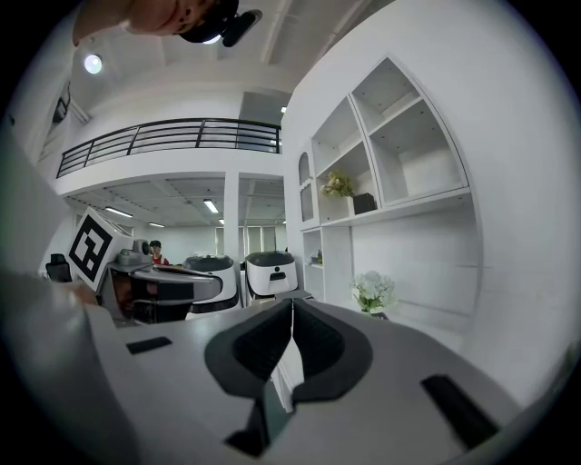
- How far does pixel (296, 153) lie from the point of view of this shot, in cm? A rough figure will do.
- ~175 cm
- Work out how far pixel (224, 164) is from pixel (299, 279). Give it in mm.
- ~2147 mm
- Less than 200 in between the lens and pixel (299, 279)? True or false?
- True
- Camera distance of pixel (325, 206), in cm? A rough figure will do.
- ~85 cm
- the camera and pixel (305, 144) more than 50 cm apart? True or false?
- True
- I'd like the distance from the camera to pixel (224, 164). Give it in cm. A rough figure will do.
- ~203 cm
